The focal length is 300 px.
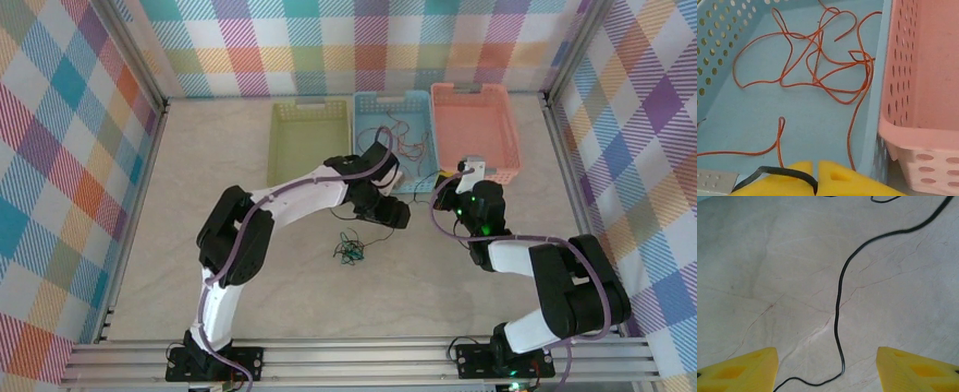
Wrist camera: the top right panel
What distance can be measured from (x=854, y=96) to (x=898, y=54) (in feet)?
0.238

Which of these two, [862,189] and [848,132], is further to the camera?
[848,132]

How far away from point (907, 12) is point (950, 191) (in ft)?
0.445

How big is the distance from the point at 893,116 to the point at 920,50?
0.130 m

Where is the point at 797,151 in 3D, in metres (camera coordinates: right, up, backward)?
(-0.025, -0.043, -0.248)

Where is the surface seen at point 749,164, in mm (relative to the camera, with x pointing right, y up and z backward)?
(-66, -55, -253)

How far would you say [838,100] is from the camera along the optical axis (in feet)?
0.878

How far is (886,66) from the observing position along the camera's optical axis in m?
0.169

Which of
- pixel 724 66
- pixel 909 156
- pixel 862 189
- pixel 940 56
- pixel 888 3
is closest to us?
pixel 862 189

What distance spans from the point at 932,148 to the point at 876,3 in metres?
0.253

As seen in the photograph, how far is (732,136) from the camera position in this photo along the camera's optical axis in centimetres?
27.9

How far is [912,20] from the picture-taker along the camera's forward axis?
0.261 meters

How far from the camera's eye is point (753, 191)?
0.243ft

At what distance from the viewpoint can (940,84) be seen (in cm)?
25.2

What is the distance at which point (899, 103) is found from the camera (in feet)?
0.640

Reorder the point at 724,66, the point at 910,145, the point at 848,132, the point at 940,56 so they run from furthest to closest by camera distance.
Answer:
the point at 724,66
the point at 940,56
the point at 848,132
the point at 910,145

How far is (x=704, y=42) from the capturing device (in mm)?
312

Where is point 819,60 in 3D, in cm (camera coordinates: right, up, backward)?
(-0.8, 3.9, -31.1)

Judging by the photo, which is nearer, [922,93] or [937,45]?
[922,93]

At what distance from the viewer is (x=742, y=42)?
0.368 meters

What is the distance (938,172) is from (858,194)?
0.359 ft

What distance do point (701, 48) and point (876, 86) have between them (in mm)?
221

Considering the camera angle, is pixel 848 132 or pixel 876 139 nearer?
pixel 876 139
